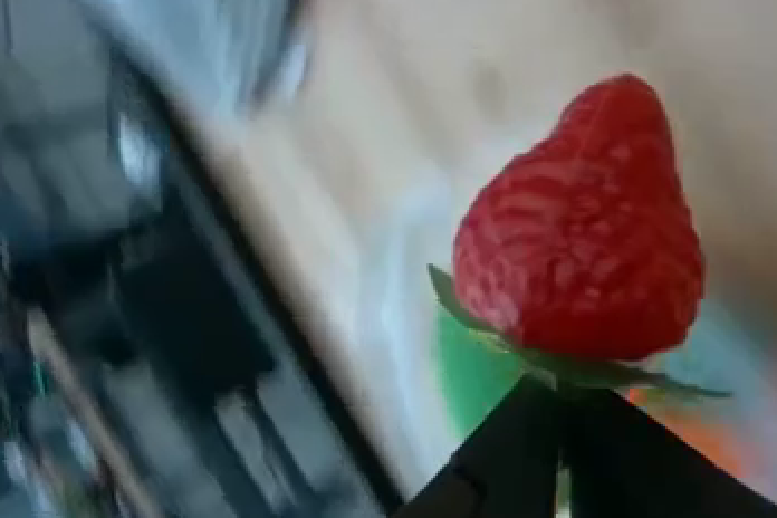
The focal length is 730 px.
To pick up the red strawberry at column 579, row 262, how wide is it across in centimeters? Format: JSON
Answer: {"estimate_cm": 3.3}
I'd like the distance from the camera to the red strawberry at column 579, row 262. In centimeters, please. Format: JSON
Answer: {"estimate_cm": 9.0}
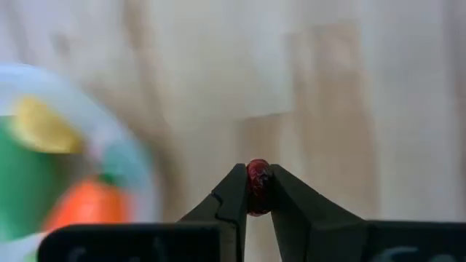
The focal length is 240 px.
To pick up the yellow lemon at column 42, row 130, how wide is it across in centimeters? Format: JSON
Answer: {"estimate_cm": 4.8}
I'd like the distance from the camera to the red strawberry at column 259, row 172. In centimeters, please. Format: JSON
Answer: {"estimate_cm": 9.9}
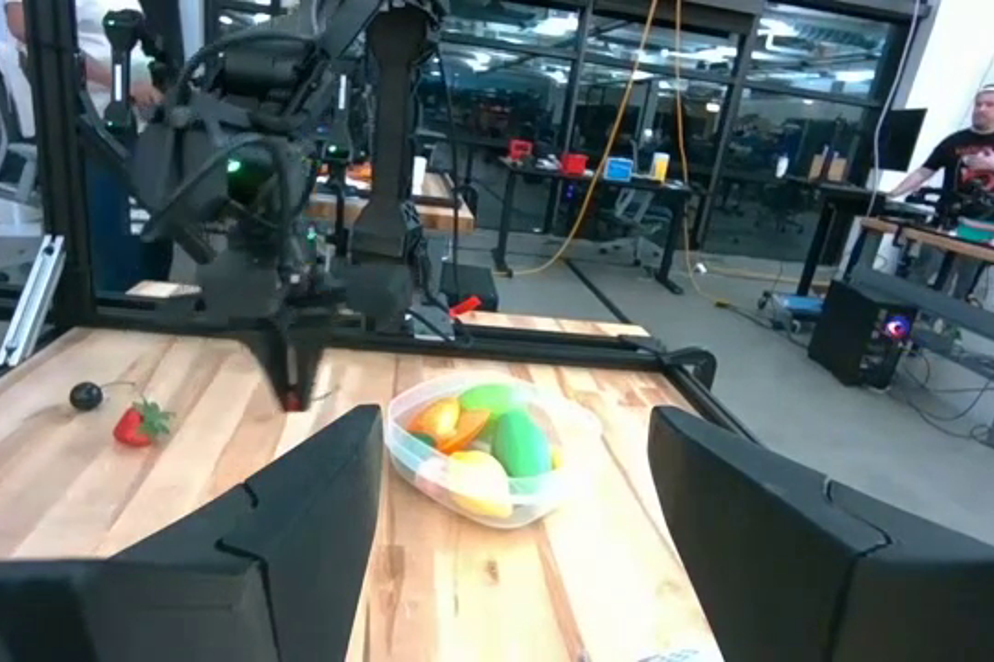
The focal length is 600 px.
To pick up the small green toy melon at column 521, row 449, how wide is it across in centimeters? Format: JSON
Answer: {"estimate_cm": 4.4}
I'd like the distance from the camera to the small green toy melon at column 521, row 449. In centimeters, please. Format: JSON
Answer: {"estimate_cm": 46.8}
